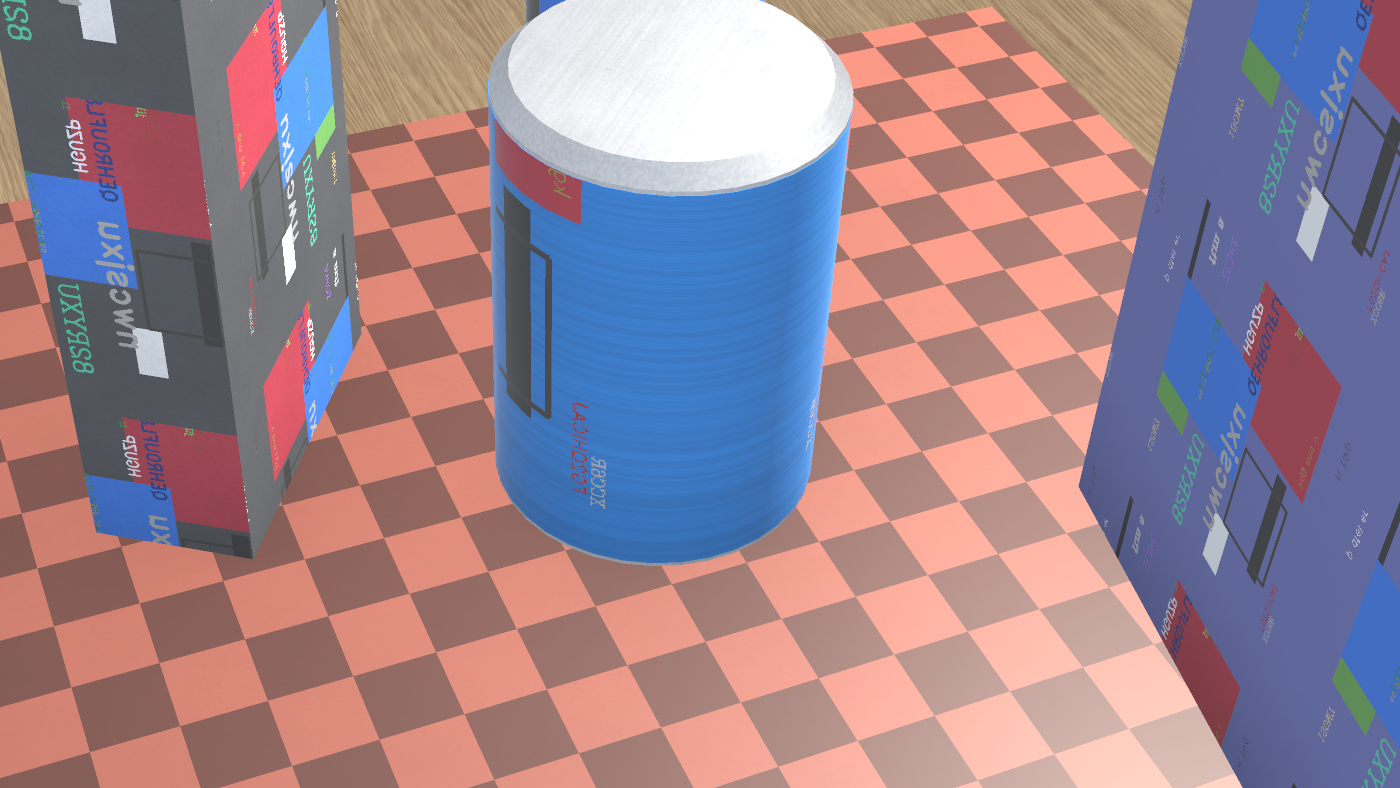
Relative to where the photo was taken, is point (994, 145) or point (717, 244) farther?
point (994, 145)

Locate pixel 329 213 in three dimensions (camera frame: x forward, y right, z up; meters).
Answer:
(0.481, -0.085, 0.041)

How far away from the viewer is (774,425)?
17.72 inches

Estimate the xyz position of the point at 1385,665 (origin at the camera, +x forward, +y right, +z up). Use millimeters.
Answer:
(369, 121, -48)

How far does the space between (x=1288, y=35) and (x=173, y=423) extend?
236 mm

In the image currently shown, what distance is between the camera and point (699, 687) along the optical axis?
0.44 m

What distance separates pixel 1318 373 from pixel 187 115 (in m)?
0.21

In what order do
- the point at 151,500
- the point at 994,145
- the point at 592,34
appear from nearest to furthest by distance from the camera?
the point at 592,34
the point at 151,500
the point at 994,145

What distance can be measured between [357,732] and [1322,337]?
206mm

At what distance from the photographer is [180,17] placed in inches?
14.69

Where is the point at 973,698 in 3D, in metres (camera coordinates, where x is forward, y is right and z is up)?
(0.446, 0.058, -0.065)

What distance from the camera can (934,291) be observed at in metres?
0.55

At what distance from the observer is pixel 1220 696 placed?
43.5cm

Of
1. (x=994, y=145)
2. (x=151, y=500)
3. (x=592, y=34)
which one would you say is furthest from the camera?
(x=994, y=145)

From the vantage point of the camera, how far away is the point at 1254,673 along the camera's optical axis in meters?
0.42

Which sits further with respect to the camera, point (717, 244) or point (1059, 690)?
point (1059, 690)

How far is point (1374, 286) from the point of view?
1.171 feet

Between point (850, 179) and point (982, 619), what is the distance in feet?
0.54

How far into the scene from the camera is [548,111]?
1.339 feet

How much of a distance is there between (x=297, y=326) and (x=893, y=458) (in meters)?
0.14

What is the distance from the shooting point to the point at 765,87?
41.8 cm

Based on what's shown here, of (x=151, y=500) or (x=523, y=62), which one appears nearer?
(x=523, y=62)

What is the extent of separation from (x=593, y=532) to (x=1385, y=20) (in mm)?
201
